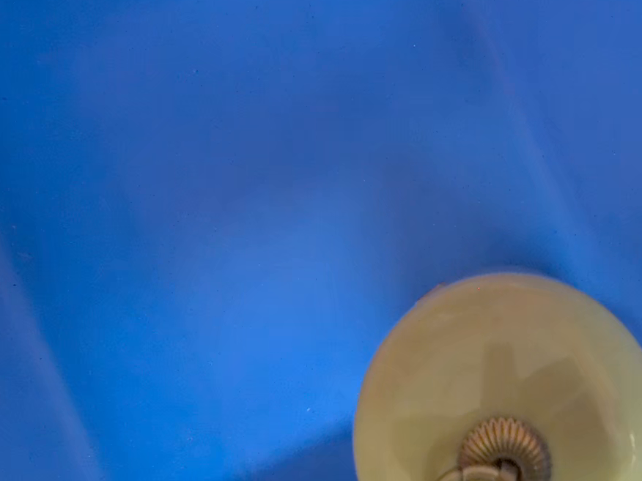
Determine whether pixel x=610, y=334 or pixel x=100, y=308 is closer to the camera.
[1] pixel x=610, y=334
[2] pixel x=100, y=308
Answer: [1]
in the picture how much farther away pixel x=253, y=427 is than pixel x=599, y=311
[1] 311 millimetres
[2] 486 millimetres
[3] 199 millimetres
[4] 127 millimetres
Answer: [4]
depth from camera for pixel x=388, y=239
[1] 146 millimetres
[2] 214 millimetres
Answer: [2]
What is the distance between the camera and pixel x=67, y=260?
[1] 590 millimetres
[2] 270 millimetres
Answer: [2]
Find the distance between pixel x=116, y=329 and pixel x=599, y=311.
[1] 154 millimetres
[2] 220 millimetres
[3] 108 millimetres
[4] 76 millimetres
Answer: [2]
What depth would a depth sensor at the camera report for pixel x=116, y=329?
[1] 261 millimetres
[2] 77 millimetres
[3] 142 millimetres
[4] 42 millimetres
Answer: [1]
Pixel x=610, y=334 from pixel x=100, y=308, distance?
[1] 229 millimetres
[2] 811 millimetres
[3] 122 millimetres
[4] 431 millimetres
Answer: [1]
